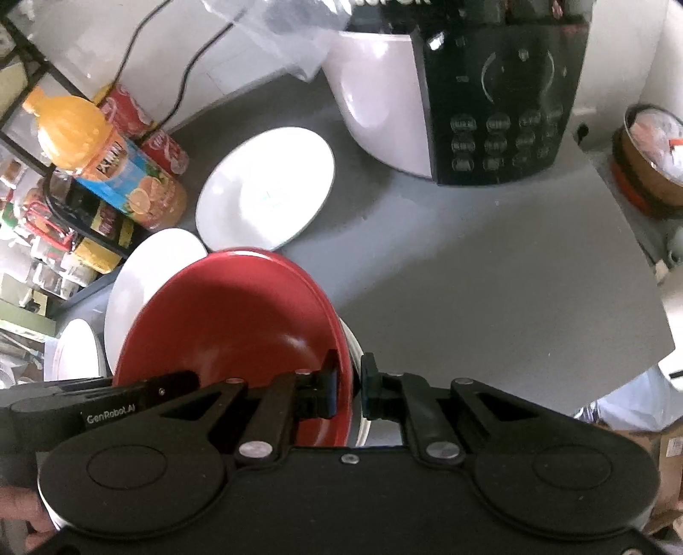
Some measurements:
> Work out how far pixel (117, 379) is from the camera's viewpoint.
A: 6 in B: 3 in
A: 6 in
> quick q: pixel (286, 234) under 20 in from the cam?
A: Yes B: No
A: Yes
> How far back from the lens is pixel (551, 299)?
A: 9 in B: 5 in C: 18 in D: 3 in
A: 9 in
